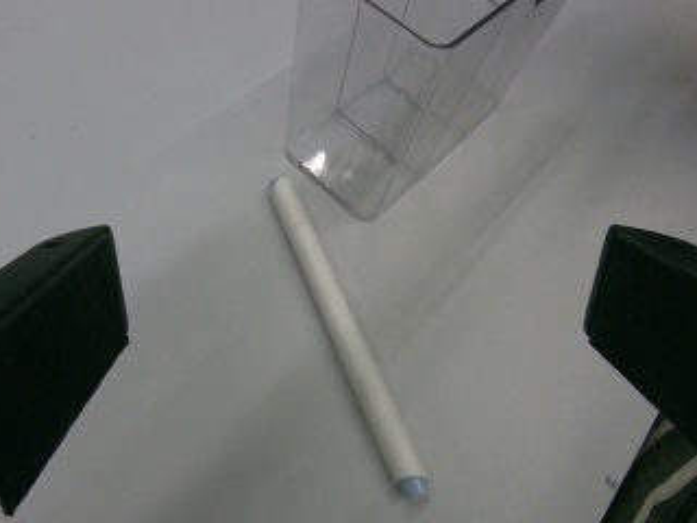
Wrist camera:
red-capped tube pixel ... Not visible
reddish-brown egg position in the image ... Can't see any reddish-brown egg
